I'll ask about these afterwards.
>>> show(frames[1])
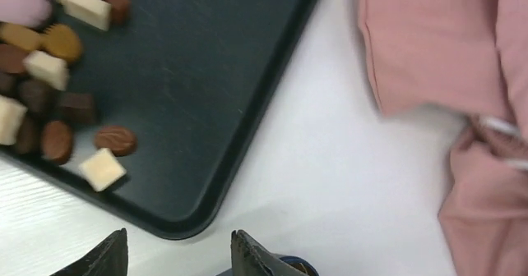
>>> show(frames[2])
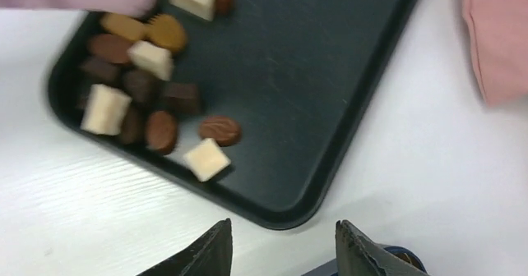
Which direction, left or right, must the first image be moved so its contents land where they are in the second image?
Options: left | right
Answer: right
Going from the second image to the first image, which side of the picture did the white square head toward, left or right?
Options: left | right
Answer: left
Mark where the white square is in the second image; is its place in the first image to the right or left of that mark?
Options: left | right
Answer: left
